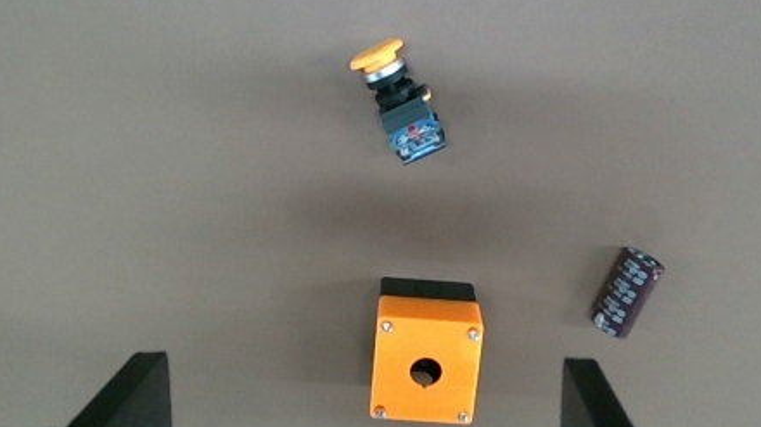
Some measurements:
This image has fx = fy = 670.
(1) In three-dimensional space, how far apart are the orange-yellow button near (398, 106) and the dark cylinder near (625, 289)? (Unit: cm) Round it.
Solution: It comes to 21 centimetres.
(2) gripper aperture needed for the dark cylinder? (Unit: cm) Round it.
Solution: My estimate is 3 centimetres.
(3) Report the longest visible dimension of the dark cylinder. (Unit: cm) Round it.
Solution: Looks like 7 centimetres.
